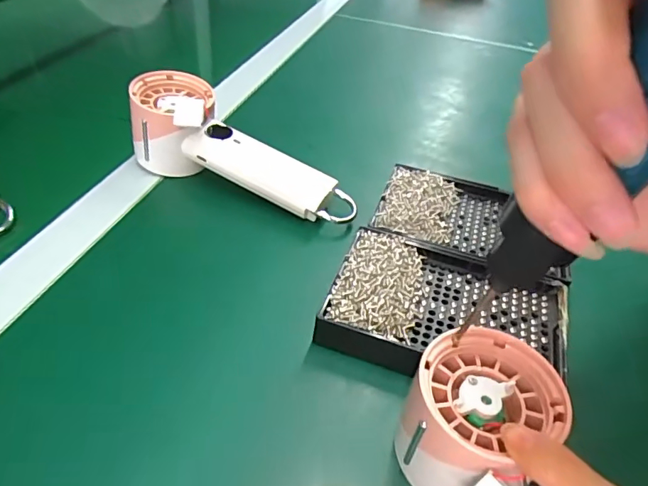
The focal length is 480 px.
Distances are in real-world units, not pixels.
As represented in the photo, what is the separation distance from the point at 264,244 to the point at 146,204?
0.323 ft

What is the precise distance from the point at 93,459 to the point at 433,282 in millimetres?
239

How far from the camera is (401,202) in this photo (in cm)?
34.5

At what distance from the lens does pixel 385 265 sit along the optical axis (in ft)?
0.968

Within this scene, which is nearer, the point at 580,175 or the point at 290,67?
the point at 580,175

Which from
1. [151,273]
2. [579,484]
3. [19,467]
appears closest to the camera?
[579,484]

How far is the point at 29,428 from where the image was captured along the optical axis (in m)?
0.287

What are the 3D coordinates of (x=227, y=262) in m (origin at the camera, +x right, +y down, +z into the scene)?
(-0.070, 0.014, 0.347)

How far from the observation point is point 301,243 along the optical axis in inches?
14.01

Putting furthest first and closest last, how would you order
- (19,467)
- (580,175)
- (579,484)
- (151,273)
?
(151,273)
(19,467)
(579,484)
(580,175)

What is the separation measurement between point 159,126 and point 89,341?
16.0 centimetres

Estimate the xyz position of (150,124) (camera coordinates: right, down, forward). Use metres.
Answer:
(-0.129, -0.088, 0.356)

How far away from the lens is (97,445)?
0.300 m

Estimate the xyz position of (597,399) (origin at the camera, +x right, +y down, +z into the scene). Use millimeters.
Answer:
(156, 89, 272)

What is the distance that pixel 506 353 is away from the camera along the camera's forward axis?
221mm

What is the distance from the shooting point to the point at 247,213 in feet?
1.173

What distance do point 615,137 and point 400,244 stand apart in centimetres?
19.8

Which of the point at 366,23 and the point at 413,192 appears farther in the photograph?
the point at 366,23

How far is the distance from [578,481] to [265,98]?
0.463 metres

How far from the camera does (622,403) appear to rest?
0.874ft

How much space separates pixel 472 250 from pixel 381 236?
67 mm

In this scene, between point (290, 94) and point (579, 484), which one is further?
point (290, 94)

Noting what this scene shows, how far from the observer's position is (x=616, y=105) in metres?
0.117
